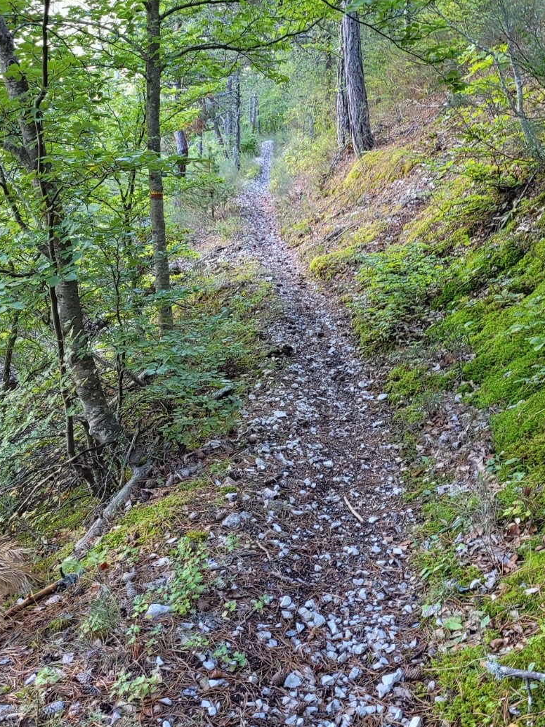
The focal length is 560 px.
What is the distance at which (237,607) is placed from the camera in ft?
12.7

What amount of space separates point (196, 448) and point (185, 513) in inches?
51.1

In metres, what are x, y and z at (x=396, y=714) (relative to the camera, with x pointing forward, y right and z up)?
(3.21, 0.70, -1.99)

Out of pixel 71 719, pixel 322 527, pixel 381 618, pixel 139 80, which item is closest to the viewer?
pixel 71 719

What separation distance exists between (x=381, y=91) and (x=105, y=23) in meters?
13.3

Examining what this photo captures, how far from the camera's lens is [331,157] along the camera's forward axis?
1729 cm

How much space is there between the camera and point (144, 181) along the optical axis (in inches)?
272

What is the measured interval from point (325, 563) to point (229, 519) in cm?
85

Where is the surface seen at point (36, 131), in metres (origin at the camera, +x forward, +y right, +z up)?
(4.90, -2.11, 2.08)

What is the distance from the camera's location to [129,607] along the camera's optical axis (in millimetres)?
3858

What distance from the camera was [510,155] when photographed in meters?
7.53

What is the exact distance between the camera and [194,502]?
16.1 ft

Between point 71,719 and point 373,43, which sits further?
point 373,43

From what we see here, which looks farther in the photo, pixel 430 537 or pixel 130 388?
pixel 130 388

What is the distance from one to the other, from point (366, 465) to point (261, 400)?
5.62ft

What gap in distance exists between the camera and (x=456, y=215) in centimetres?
856

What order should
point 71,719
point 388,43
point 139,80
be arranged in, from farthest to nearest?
point 388,43 → point 139,80 → point 71,719

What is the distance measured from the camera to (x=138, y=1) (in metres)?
5.45

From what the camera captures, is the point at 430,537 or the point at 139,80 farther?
the point at 139,80

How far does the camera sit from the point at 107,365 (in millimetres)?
5891

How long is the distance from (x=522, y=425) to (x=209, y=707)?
308 cm

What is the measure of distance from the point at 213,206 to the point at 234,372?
12.6 m

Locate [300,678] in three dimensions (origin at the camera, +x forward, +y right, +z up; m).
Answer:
(3.49, 0.17, -1.95)
